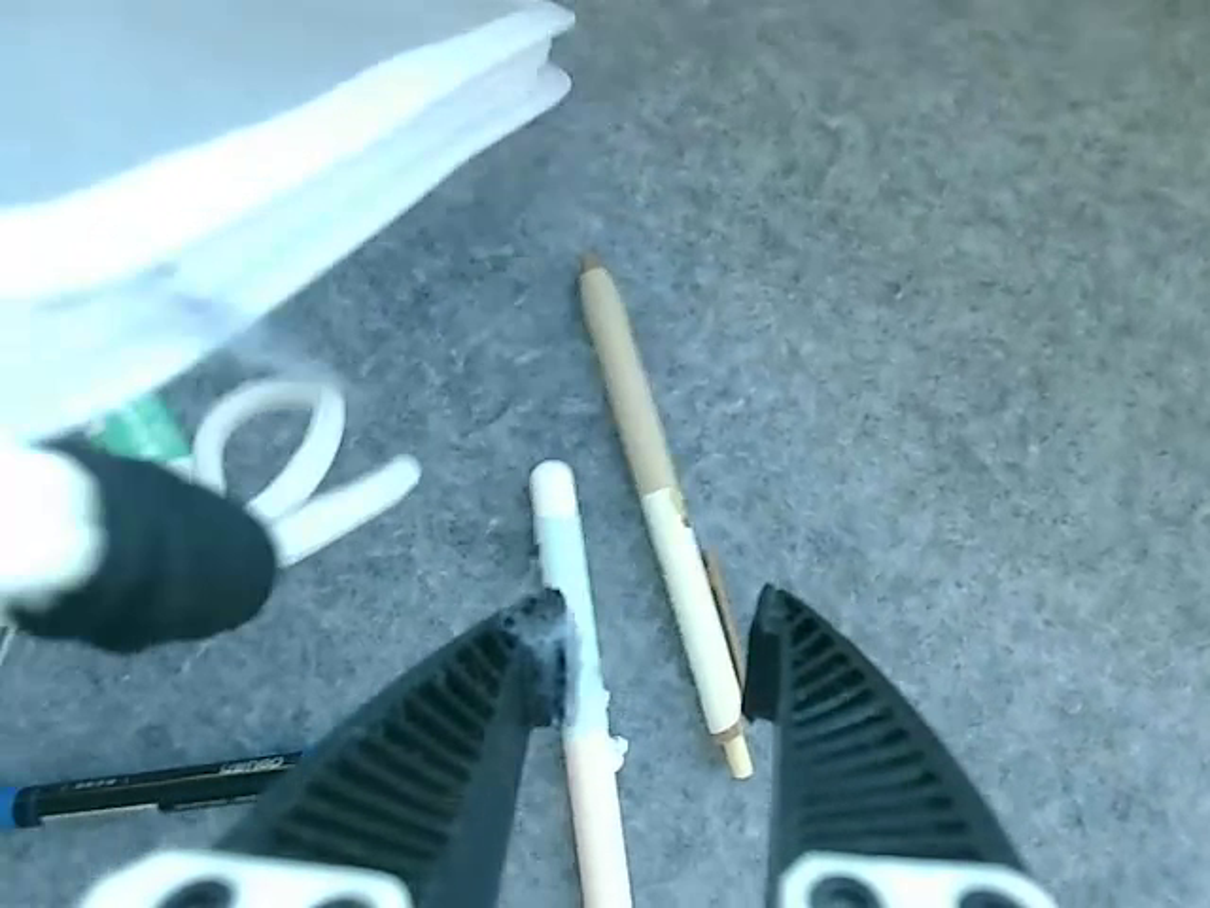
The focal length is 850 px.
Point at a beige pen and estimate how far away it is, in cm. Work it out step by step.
Position in the image: (653, 490)
Endpoints: (595, 264), (750, 777)
Size in the image = sqrt((750 - 595)^2 + (777 - 264)^2) = 536 px
Physical size: about 14.2 cm
Distance = focal length * physical size / size in the image = 850 * 14.2 / 536 = 22.5 cm
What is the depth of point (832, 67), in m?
0.248
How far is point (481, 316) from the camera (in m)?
0.234
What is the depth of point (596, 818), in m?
0.212
